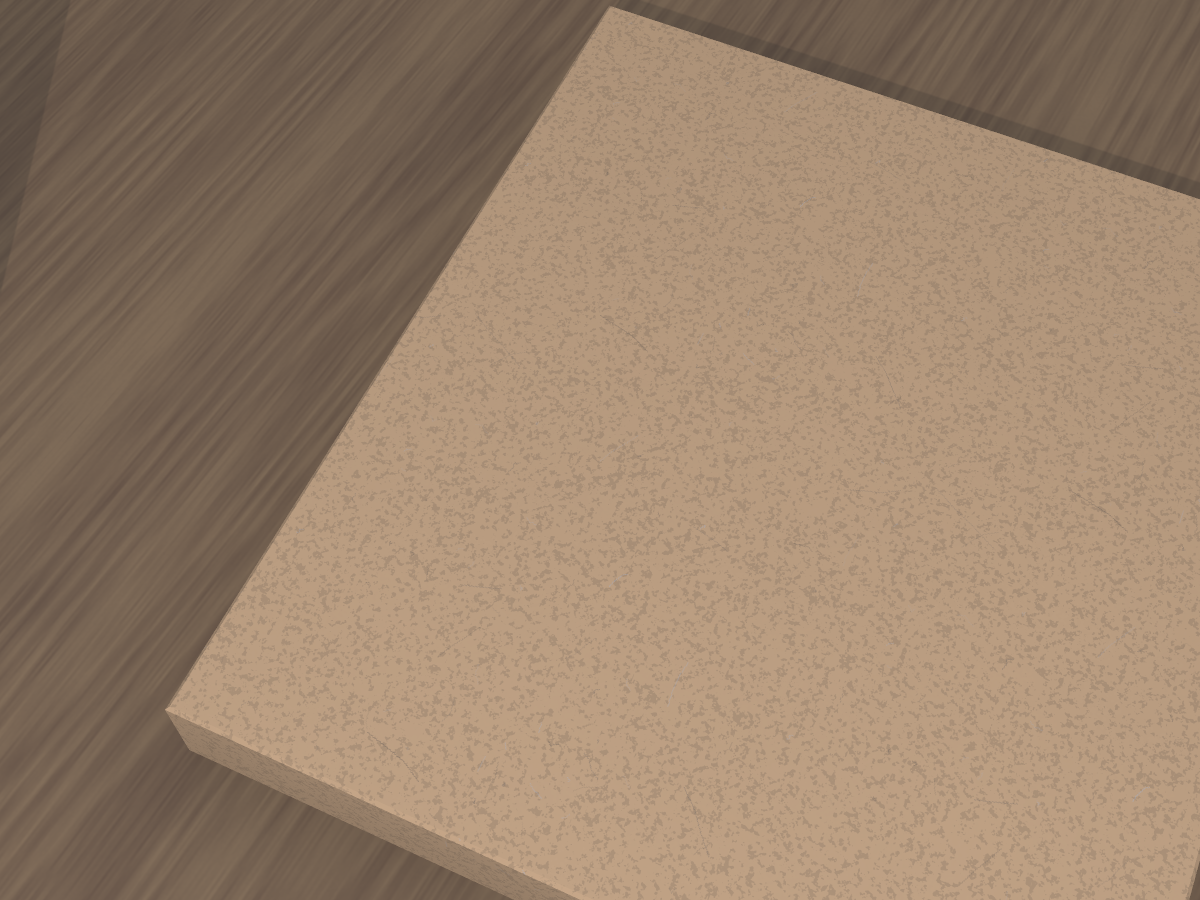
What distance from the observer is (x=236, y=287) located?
15.44 inches

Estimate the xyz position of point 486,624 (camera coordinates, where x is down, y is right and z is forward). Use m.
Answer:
(0.034, -0.022, 0.321)

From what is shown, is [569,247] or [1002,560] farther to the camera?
[569,247]

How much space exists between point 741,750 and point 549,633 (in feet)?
0.144

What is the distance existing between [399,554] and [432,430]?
3.0 cm

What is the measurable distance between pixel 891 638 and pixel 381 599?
0.332 ft

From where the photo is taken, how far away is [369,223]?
0.402m

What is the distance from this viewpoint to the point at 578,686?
314 mm

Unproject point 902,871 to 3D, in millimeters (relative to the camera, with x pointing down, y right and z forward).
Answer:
(77, 55, 296)

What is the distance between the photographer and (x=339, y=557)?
0.329 m

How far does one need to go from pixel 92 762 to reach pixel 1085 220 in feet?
0.813

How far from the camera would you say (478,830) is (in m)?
0.300

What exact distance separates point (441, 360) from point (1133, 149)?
19.0 cm

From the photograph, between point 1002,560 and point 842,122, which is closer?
point 1002,560

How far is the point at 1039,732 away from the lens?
1.016 ft

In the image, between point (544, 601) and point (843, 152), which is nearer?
point (544, 601)

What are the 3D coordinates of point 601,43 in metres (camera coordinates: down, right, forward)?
(-0.100, 0.000, 0.402)

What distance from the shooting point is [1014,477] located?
33.8 centimetres

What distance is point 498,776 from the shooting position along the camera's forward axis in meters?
0.305

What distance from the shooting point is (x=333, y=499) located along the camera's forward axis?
13.21 inches
